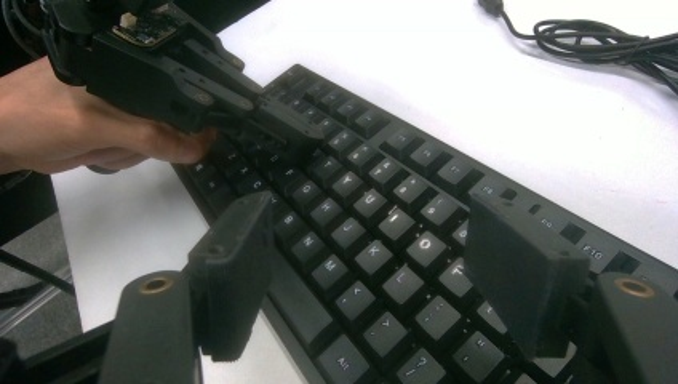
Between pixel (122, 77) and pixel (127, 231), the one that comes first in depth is pixel (122, 77).
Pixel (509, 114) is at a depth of 0.22 meters.
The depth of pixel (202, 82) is 0.17 meters.
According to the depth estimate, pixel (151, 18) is 0.18 meters from the camera.
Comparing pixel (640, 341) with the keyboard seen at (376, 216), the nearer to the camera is pixel (640, 341).
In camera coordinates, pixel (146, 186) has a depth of 0.27 meters.
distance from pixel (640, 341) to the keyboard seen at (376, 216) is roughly 0.12 meters
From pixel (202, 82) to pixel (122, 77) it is 0.03 meters.
